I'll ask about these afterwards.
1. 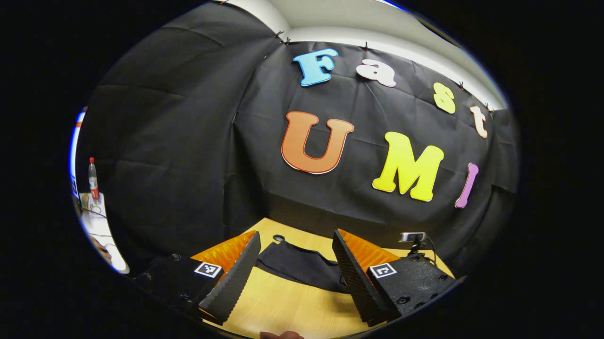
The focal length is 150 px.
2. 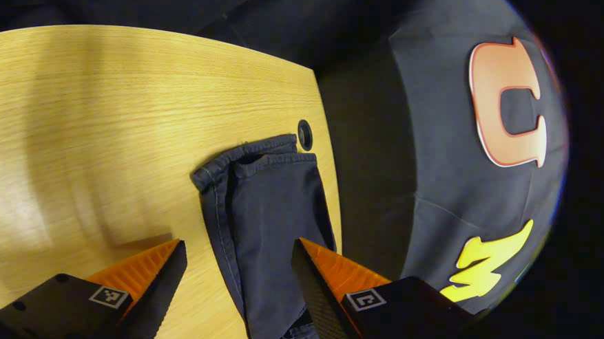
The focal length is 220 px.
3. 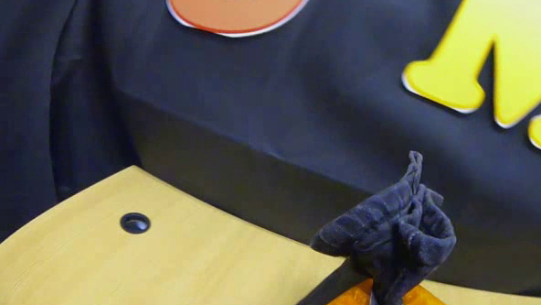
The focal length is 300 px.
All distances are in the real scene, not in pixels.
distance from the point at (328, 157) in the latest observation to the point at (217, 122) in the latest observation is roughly 0.18 metres
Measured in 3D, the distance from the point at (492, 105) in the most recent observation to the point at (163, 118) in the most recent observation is 0.51 metres.
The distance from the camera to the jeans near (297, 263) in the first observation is 0.41 metres.
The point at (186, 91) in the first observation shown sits 0.38 metres from the camera.
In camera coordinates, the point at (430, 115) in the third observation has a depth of 0.33 metres.
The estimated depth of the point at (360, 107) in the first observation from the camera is 0.56 metres.
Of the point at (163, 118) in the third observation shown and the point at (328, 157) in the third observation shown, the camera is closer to the point at (328, 157) in the third observation shown.
